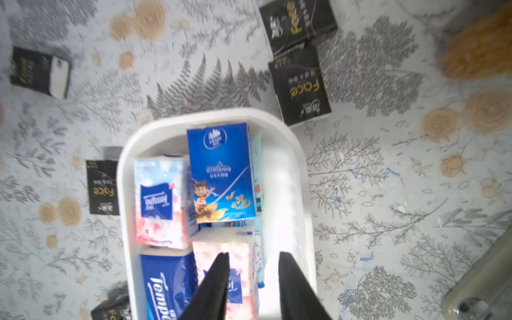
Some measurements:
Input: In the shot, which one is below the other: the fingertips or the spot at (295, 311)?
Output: the spot at (295, 311)
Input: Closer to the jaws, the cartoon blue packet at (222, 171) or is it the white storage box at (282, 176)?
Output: cartoon blue packet
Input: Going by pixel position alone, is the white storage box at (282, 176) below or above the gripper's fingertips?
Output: above
